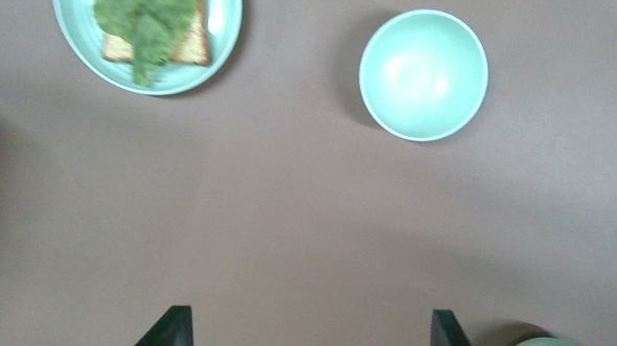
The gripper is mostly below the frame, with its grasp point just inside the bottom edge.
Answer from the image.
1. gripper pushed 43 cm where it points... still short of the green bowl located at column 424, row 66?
nope
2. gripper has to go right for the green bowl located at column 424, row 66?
yep
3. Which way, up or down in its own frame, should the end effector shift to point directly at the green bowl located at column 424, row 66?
up
